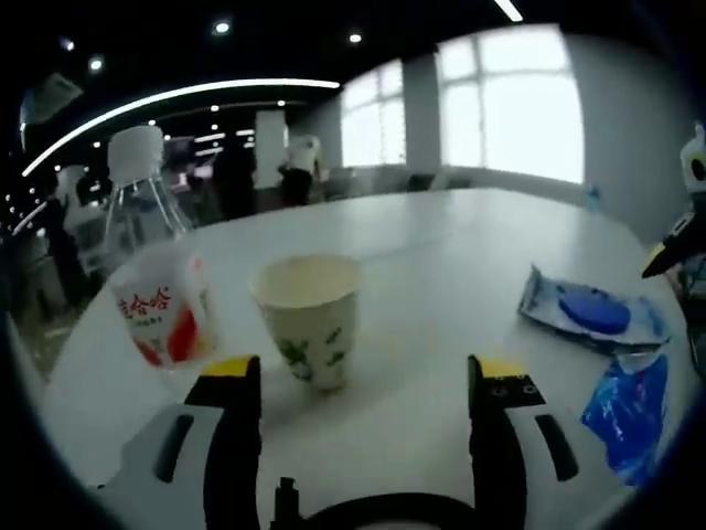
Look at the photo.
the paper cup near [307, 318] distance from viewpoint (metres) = 0.11
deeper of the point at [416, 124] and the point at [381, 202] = point at [416, 124]
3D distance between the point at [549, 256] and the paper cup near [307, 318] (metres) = 0.44
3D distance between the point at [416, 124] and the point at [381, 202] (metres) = 2.52
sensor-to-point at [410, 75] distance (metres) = 2.46
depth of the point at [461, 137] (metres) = 2.27
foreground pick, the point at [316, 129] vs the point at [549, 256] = point at [549, 256]
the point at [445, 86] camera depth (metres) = 2.15
